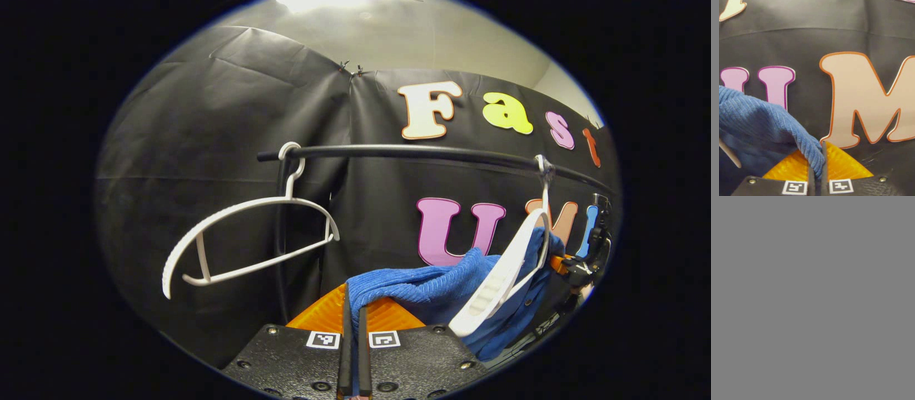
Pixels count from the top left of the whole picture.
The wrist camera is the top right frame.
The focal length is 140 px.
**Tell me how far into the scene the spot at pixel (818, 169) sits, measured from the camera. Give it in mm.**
around 90 mm

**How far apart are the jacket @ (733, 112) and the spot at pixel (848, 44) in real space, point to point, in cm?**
around 32.7 cm

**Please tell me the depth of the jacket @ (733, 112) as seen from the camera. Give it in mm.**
around 98 mm

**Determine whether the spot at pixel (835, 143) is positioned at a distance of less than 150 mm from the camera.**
no

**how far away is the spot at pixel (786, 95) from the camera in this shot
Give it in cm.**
around 36.8 cm

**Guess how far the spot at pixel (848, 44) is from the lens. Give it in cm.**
around 33.2 cm

